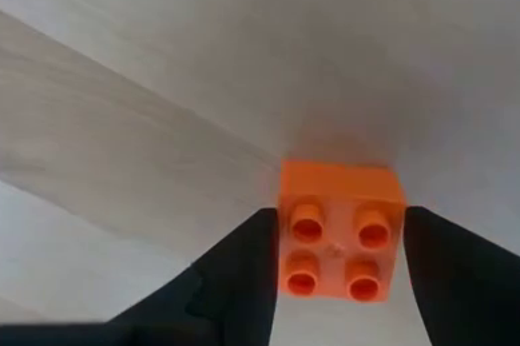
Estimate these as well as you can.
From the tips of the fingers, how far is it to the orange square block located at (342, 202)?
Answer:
0.7 centimeters
